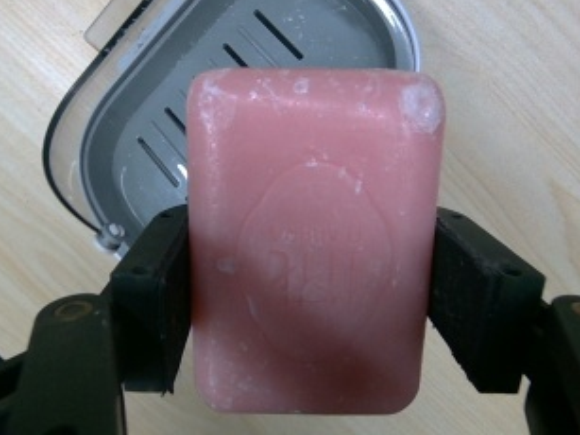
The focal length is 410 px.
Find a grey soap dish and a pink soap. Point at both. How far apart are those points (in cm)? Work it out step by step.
Grey soap dish: pixel (203, 25), depth: about 14.9 cm
Pink soap: pixel (314, 140), depth: about 7.8 cm
Offset in the image plane: about 6.3 cm
Depth offset = 14.9 - 7.8 = 7.1 cm
Distance = sqrt(offset in the image plane^2 + depth offset^2) = sqrt(6.3^2 + 7.1^2) = 9.5 cm
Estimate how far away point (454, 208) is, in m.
0.184
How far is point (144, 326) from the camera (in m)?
0.071
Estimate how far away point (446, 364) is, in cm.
20.1
